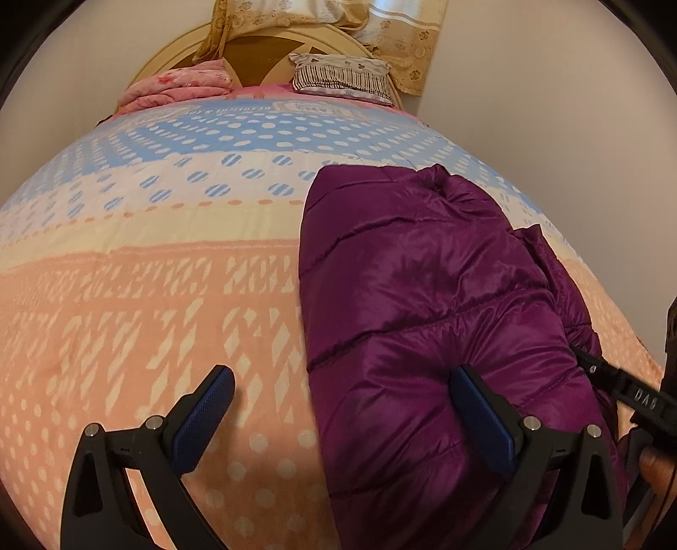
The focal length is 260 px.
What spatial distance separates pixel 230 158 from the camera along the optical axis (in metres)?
0.313

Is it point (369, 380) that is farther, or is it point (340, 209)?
point (340, 209)

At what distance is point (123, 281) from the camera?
148mm

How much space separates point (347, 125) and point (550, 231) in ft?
1.781

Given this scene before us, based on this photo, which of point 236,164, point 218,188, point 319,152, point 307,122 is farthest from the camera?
point 307,122

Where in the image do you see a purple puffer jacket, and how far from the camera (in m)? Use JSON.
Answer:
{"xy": [427, 305], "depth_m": 0.117}

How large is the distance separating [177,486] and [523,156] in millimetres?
1770

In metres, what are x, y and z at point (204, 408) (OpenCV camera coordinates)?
(-0.050, 0.043, 0.079)

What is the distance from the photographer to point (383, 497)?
7.4 centimetres

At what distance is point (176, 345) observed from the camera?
130mm

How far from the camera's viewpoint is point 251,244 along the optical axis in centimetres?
20.1

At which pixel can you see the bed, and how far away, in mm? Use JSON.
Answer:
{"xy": [148, 296], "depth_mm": 146}

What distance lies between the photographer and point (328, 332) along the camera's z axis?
119 mm

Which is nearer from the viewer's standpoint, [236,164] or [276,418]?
[276,418]

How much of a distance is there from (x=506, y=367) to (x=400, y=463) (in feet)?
0.236

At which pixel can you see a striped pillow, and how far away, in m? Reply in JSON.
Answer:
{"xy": [343, 76], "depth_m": 1.004}

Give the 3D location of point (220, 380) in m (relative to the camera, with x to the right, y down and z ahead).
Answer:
(-0.051, 0.037, 0.096)

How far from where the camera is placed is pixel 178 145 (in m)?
0.342

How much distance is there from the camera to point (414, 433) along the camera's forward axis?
8.7 cm

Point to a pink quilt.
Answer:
(178,87)

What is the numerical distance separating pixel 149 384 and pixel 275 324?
0.087 m
